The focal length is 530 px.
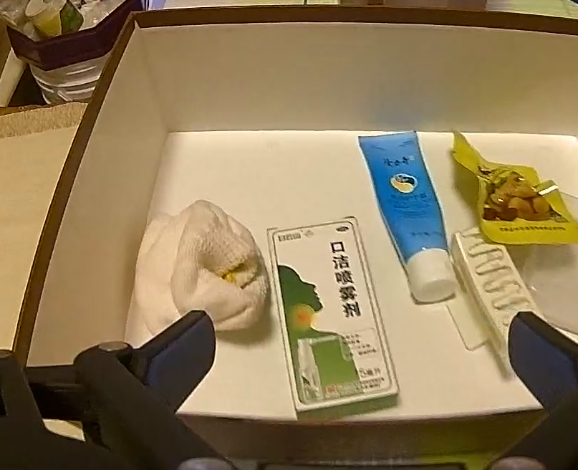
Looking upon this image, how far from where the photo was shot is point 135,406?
0.265 ft

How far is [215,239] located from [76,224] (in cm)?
8.0

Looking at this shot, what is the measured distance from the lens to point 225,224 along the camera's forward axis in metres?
0.325

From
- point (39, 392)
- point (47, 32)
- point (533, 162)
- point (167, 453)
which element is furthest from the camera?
point (47, 32)

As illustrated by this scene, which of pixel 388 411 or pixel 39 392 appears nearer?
pixel 39 392

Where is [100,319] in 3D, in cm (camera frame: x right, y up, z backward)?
(-10.7, -4.9, -28.8)

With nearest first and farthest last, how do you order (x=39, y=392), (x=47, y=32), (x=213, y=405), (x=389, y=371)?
(x=39, y=392)
(x=389, y=371)
(x=213, y=405)
(x=47, y=32)

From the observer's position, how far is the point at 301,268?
31.0 cm

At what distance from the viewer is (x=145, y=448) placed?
2.70 inches

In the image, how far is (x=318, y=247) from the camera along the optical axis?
12.49 inches

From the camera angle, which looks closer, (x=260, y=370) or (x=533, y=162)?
(x=260, y=370)

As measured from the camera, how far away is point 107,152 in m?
0.299

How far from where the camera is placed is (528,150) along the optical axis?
1.250 ft

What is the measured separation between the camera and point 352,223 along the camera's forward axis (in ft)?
1.067

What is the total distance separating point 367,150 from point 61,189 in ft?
0.728

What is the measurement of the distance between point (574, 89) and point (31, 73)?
1.022 metres

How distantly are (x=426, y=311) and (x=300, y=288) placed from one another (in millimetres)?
83

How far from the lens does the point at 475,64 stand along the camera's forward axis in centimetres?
33.3

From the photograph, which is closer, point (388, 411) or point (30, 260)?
point (388, 411)

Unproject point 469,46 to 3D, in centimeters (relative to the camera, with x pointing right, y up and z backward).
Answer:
(11.7, 12.3, -31.9)

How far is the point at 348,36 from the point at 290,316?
177mm

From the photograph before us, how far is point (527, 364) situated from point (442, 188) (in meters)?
0.261

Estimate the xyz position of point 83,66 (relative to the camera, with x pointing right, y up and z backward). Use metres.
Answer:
(-0.403, 0.311, -0.935)
